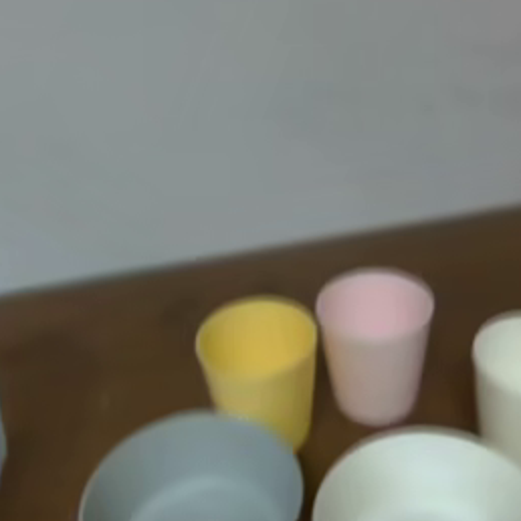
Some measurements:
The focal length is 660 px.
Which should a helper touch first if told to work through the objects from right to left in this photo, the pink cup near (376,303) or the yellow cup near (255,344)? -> the pink cup
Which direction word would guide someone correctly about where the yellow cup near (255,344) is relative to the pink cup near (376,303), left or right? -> left
